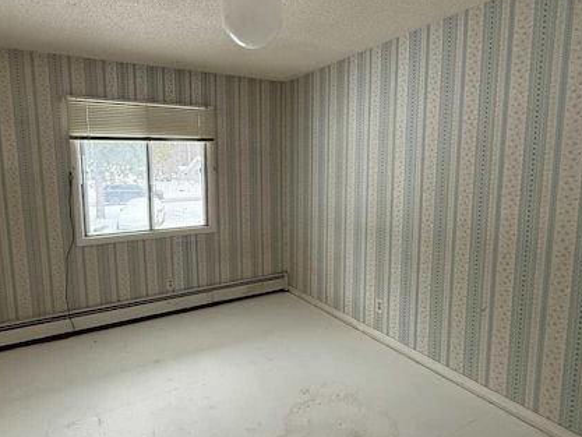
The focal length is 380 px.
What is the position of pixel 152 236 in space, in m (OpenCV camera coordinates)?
(-1.24, 0.16, 3.28)

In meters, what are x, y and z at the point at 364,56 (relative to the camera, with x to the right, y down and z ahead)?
(0.54, -1.22, 2.83)

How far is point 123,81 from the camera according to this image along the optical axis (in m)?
2.98

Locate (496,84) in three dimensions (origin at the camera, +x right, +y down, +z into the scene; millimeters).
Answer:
(1090, -723, 2077)

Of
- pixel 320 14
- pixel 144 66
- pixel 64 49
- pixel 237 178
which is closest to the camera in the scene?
pixel 320 14

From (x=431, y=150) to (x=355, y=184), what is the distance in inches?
29.1

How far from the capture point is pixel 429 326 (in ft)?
8.44

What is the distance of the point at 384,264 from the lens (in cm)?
286

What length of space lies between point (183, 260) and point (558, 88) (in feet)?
9.75

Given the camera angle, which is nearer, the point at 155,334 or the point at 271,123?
the point at 155,334

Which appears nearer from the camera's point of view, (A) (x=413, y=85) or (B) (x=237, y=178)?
(A) (x=413, y=85)

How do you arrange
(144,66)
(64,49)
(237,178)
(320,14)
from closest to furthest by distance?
1. (320,14)
2. (64,49)
3. (144,66)
4. (237,178)

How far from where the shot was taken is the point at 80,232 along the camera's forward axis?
294 cm

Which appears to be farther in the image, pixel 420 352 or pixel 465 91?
pixel 420 352

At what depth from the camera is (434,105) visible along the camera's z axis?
7.83 feet

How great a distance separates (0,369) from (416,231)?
295 cm

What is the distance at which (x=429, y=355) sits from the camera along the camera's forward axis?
8.52ft

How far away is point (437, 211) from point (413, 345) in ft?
3.14

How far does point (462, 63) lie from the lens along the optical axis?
2210 millimetres

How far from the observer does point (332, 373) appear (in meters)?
2.50

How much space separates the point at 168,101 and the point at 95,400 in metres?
2.33

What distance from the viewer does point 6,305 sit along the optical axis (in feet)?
9.01

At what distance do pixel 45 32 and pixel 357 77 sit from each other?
2.18m
